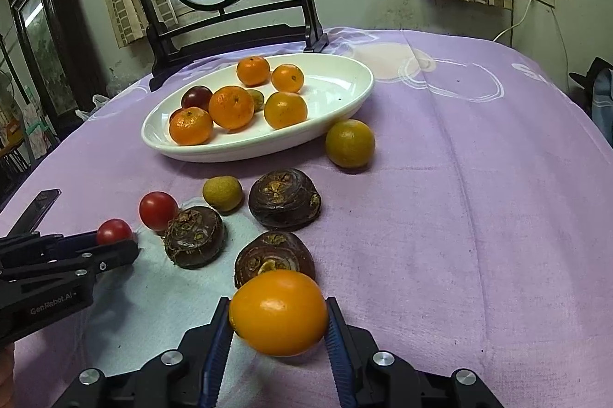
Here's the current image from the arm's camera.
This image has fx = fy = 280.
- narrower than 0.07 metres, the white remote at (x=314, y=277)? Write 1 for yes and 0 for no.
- This photo doesn't show any white remote.
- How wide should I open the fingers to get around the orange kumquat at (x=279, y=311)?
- 0.036 metres
